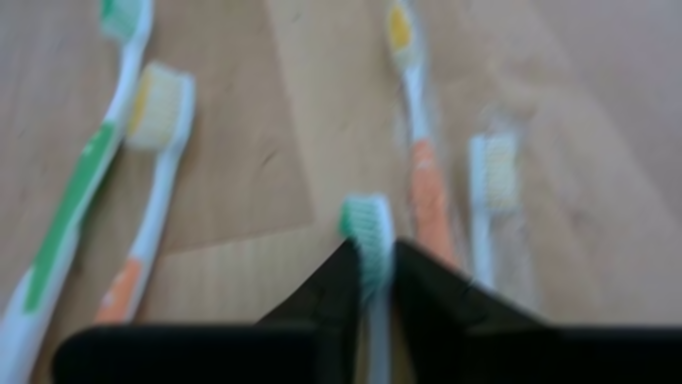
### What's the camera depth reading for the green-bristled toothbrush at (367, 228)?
Its depth is about 11 centimetres.

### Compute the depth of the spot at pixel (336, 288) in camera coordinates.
The camera is 7 centimetres from the spot at pixel (336, 288).

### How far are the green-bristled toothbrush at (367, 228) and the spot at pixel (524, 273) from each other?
Close to 5 centimetres.

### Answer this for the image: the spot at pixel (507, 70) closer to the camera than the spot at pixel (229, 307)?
no

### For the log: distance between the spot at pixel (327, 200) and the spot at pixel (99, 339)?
Just about 10 centimetres.

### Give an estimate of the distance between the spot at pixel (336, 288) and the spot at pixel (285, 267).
Approximately 6 centimetres.

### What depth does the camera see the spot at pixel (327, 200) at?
Its depth is about 13 centimetres.

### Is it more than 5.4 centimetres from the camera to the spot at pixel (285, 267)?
yes

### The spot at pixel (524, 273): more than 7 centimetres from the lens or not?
yes

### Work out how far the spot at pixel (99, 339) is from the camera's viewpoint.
3 centimetres from the camera.

